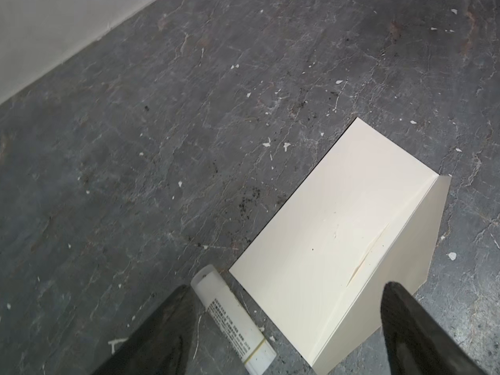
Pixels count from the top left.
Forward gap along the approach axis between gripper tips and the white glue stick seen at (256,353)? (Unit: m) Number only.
0.067
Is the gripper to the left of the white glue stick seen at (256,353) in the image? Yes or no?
No.
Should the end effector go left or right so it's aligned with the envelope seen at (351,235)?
right
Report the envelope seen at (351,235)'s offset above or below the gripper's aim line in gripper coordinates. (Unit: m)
down: 0.110
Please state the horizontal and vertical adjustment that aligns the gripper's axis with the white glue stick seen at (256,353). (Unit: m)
left: 0.026 / down: 0.155
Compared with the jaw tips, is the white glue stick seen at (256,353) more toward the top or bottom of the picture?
Bottom.
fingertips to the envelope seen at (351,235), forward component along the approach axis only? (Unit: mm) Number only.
146
